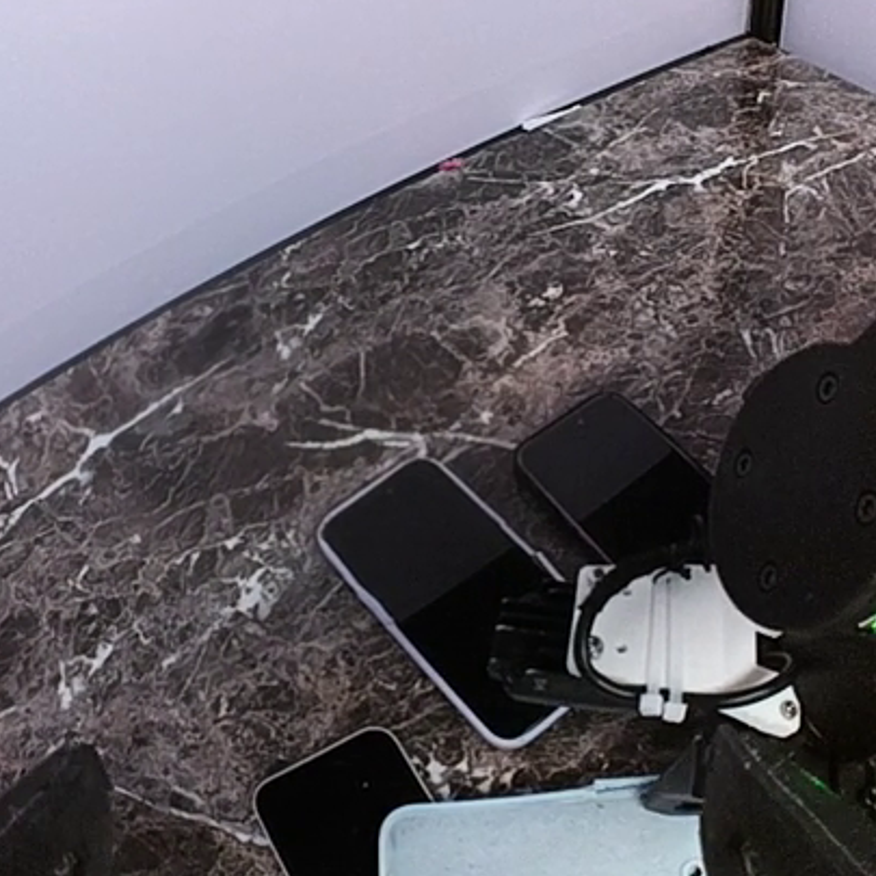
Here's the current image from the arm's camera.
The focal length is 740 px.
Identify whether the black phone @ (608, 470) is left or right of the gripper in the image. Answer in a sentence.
The lateral correction needed for the black phone @ (608, 470) is to the right.
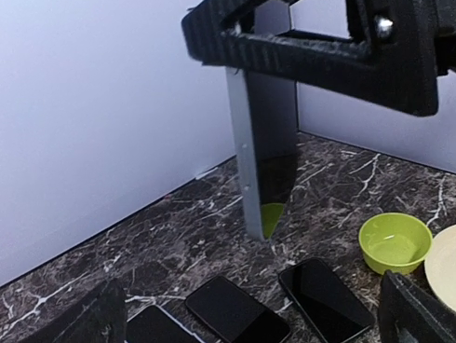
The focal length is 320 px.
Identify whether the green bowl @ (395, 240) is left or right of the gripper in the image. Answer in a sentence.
The lateral correction needed for the green bowl is to the right.
